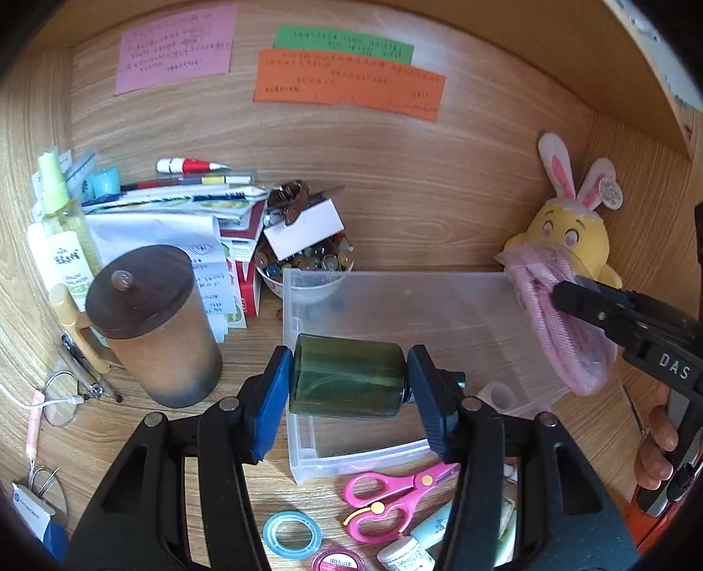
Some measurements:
What distance is the surface at [443, 92] from the camera at? Roughly is fine. Tell me briefly.
Approximately 0.24 metres.

What distance is the surface at [380, 209] from the camera at? Roughly is fine. Tell me briefly.
Approximately 0.33 metres.

What distance is the green bottle at [347, 380] from the camera at? Roughly is fine. Tell me briefly.
Approximately 0.11 metres.

What distance is the surface at [172, 304] from the camera at? Roughly is fine. Tell me briefly.
Approximately 0.13 metres.

What distance is the surface at [448, 135] from the camera at? Roughly is fine. Tell me briefly.
Approximately 0.28 metres.

